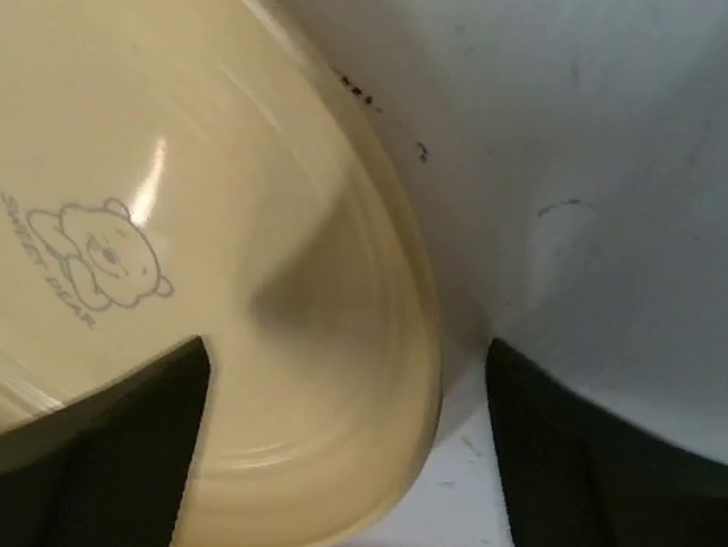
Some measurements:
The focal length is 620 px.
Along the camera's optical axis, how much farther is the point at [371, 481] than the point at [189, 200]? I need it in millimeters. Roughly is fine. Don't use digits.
Twenty-three millimetres
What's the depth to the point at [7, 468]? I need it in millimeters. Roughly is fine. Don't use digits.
Sixty-nine millimetres
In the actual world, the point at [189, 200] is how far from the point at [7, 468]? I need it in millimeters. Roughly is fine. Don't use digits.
Eighty-eight millimetres
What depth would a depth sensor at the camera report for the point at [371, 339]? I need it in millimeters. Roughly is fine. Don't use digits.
One hundred fifty-two millimetres
